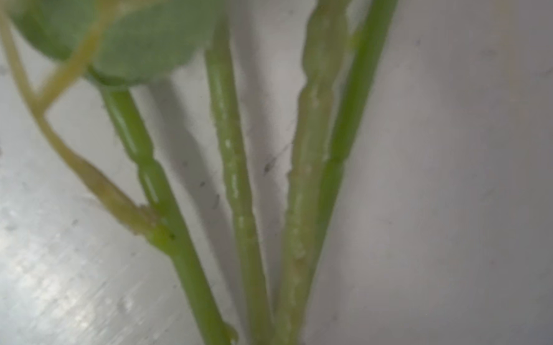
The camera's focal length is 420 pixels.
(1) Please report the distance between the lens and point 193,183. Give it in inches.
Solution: 3.1 inches.
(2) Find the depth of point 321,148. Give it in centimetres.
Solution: 8.2 centimetres.
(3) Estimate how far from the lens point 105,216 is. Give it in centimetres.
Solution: 7.5 centimetres.
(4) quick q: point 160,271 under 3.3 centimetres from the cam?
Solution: No.
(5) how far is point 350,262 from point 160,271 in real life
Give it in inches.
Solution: 1.5 inches.
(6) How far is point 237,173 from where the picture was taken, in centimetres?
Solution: 8.0 centimetres.
